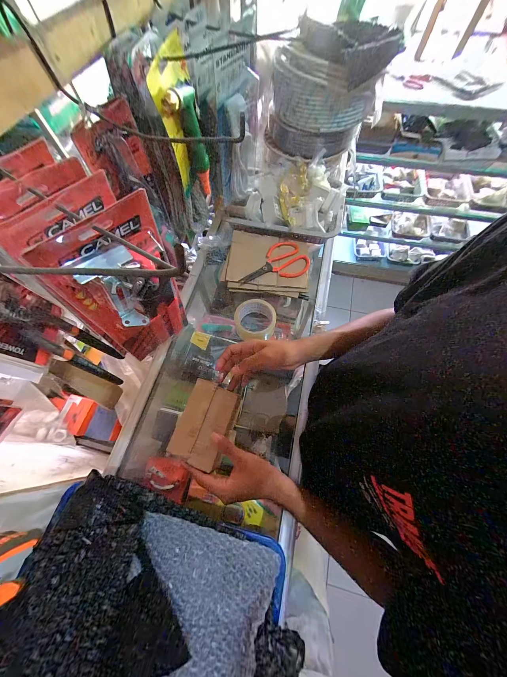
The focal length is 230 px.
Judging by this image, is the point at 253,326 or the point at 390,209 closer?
the point at 253,326

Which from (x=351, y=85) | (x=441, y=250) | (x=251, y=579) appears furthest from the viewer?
(x=441, y=250)

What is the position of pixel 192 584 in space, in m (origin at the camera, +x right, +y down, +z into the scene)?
(-0.080, 0.323, 0.298)

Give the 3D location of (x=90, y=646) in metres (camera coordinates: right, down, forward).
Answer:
(-0.198, 0.373, 0.274)

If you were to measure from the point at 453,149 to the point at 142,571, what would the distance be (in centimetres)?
168.9

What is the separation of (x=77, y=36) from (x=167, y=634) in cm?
70.4

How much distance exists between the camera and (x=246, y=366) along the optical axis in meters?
0.39

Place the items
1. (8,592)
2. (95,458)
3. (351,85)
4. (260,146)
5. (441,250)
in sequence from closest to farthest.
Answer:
(8,592) → (351,85) → (95,458) → (260,146) → (441,250)

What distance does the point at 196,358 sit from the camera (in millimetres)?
658

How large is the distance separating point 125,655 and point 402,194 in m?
1.84

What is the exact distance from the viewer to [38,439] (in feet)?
2.00

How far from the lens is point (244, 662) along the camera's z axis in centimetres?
26.7

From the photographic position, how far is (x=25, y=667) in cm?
25.5

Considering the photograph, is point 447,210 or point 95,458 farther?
point 447,210

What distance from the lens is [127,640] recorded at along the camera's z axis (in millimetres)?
282

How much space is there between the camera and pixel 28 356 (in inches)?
9.39

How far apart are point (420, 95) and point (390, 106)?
6.19 inches

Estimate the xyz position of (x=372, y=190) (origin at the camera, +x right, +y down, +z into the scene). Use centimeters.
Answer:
(66.8, -83.0, 126.8)

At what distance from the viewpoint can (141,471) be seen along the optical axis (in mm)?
565

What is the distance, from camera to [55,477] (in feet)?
1.37

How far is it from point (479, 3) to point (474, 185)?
130.7cm

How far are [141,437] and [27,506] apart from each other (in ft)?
0.80

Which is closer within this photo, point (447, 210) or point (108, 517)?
point (108, 517)
